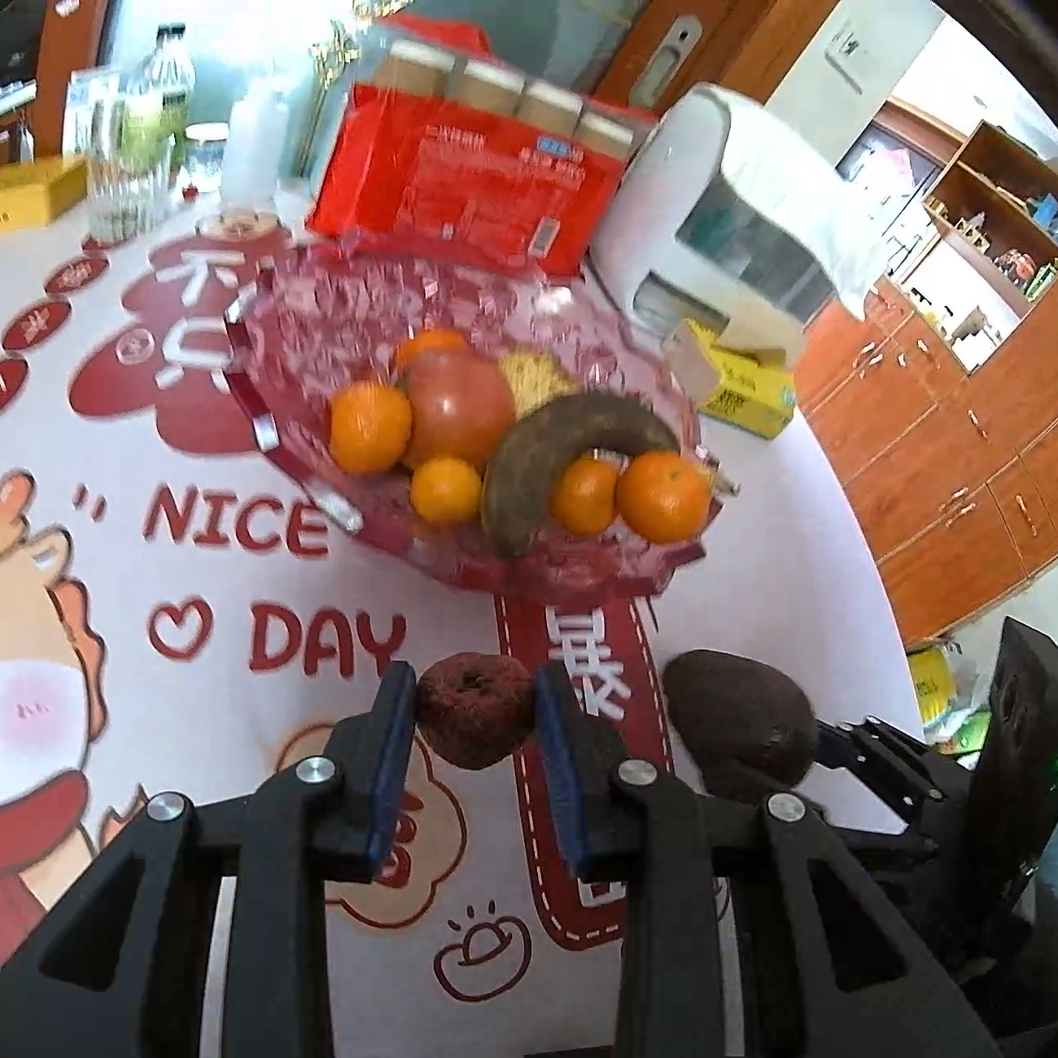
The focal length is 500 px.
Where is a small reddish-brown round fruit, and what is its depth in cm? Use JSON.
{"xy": [472, 699], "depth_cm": 11.5}
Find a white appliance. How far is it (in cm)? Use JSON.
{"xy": [730, 229], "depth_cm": 37.0}
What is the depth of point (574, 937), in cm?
17.7
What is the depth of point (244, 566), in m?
0.212
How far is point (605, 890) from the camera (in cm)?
19.3
